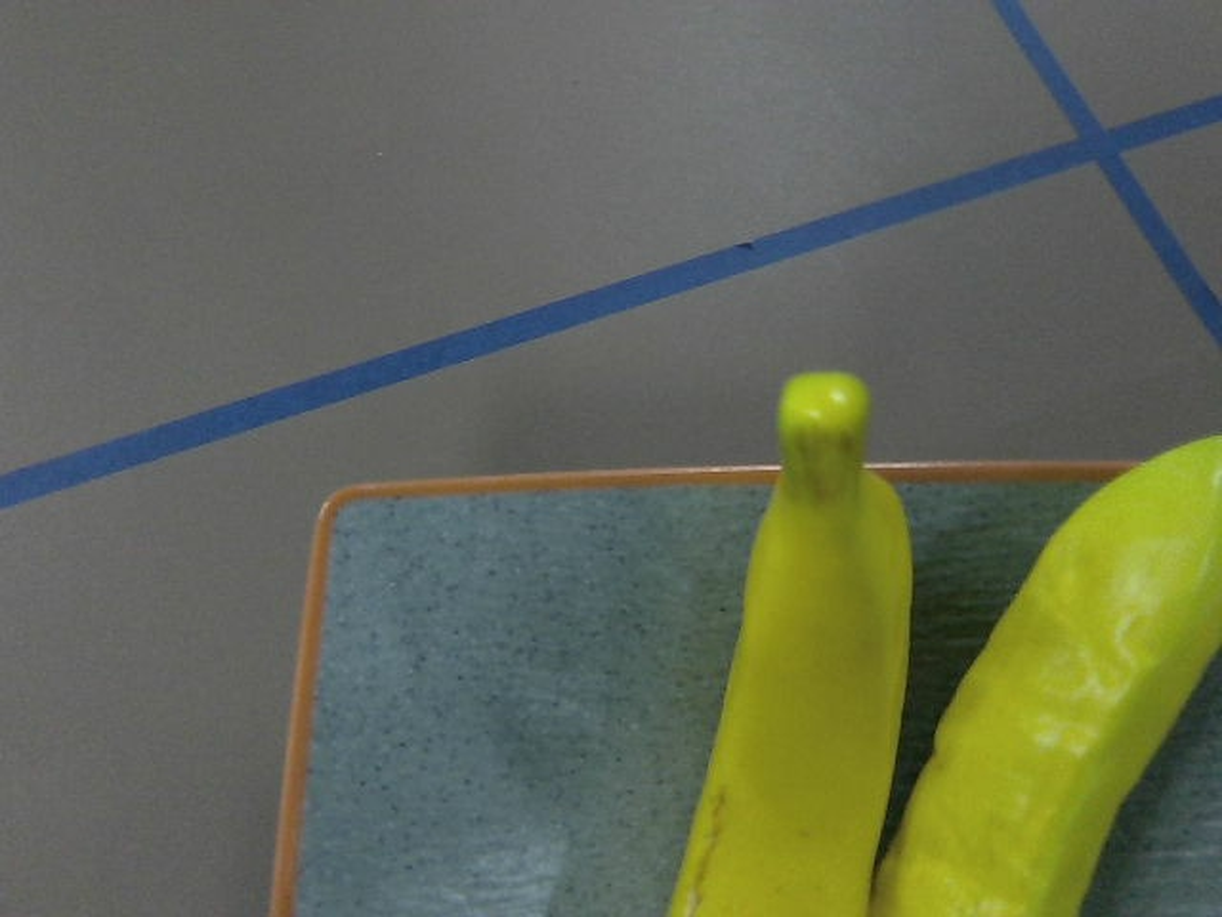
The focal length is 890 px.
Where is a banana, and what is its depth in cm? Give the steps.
Location: (787, 826)
Endpoints: (738, 640), (906, 677)
Apparent size = √((906 − 738)² + (677 − 640)²) = 172 px
Real size ≈ 3.2 cm
Depth = focal length × real size ÷ apparent size = 890 × 3.2 ÷ 172 = 16.6 cm
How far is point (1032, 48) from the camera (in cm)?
32.3
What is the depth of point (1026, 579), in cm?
20.2
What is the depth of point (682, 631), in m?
0.198
